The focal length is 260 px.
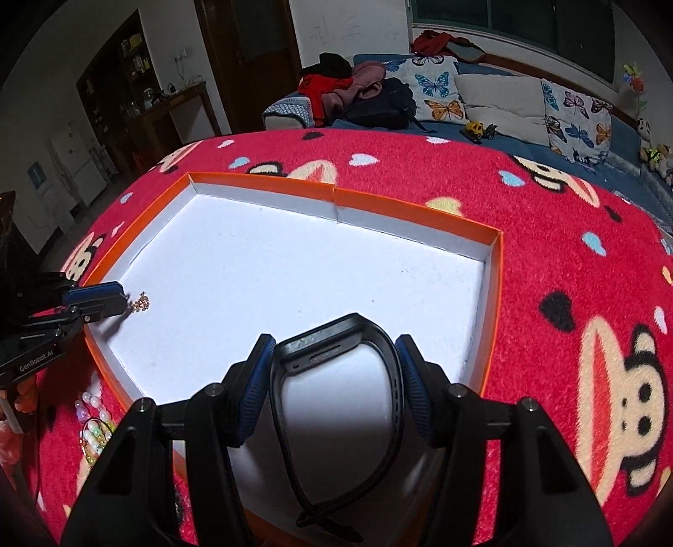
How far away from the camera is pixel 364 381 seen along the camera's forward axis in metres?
0.119

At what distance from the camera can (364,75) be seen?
107.5cm

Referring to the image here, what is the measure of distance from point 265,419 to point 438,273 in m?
0.130

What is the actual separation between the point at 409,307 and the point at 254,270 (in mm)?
105

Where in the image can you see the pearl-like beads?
[90, 414]

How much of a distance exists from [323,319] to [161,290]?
13.7cm

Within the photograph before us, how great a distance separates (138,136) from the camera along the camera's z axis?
169.6cm

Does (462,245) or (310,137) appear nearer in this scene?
(462,245)

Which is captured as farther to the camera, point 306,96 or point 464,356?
point 306,96

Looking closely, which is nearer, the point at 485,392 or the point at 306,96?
the point at 485,392

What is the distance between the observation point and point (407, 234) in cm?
16.9

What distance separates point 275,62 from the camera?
153.4 centimetres

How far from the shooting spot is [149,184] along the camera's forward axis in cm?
33.7

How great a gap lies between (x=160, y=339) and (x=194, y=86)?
2.519 m

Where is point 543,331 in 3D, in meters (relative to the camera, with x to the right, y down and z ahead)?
(0.129, 0.036, 0.120)

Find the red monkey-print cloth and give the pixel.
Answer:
(568, 261)

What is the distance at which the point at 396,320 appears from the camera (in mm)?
137

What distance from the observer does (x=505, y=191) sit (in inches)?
7.88

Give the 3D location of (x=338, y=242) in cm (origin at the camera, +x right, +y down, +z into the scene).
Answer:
(0.1, -2.2, 17.7)
